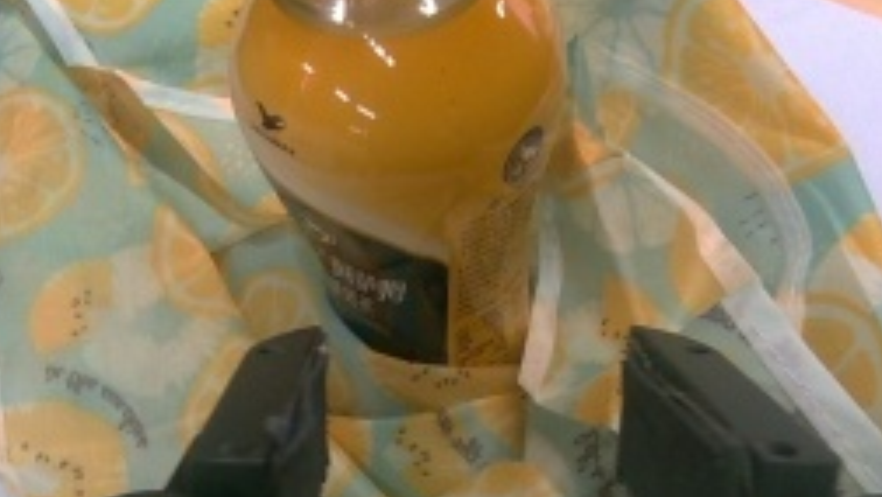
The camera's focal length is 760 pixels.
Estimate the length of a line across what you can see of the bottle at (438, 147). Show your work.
Real span ≈ 5.4 cm
Opposite edges: (250, 147), (554, 147)
Apparent span = 554 - 250 = 304 px
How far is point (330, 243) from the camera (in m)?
0.150
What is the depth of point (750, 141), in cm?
18.2
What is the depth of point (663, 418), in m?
0.088
